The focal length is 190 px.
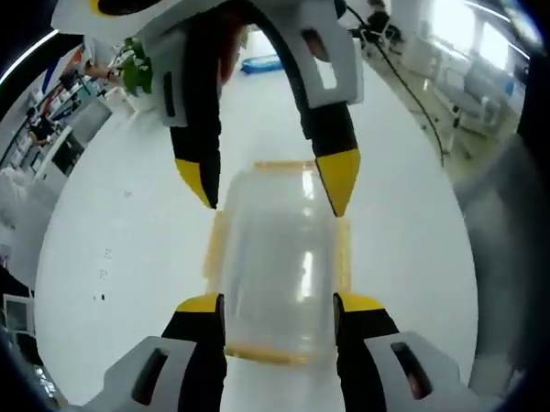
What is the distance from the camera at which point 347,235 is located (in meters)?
0.22

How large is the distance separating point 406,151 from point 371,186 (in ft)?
0.39

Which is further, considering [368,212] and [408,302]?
[368,212]

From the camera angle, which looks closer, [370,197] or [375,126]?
[370,197]

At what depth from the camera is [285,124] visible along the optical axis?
13.22 inches

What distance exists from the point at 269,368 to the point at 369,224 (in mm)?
207

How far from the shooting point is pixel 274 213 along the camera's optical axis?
247mm

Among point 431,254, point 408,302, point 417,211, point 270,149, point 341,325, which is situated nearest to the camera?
point 341,325

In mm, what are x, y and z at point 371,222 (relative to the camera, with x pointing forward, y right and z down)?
(223, 122, 21)

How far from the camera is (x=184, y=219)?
0.26 m

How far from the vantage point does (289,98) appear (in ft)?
1.27

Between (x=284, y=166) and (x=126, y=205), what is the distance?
305 mm

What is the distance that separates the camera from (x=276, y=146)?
1.012 feet

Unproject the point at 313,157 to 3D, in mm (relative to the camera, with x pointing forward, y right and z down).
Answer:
(286, 58, -73)

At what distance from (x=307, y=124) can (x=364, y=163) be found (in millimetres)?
223

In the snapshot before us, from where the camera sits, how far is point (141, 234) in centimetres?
25.6

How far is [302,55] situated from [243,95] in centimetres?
42.7

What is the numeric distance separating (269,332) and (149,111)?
0.69m

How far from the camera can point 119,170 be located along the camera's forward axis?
35.6 cm

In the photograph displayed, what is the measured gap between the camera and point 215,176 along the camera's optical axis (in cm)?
13.0

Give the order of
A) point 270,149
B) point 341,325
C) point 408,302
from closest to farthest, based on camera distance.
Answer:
point 341,325 → point 408,302 → point 270,149

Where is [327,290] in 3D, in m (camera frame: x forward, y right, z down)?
(0.192, 0.057, 0.093)

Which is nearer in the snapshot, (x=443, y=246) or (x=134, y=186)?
(x=443, y=246)
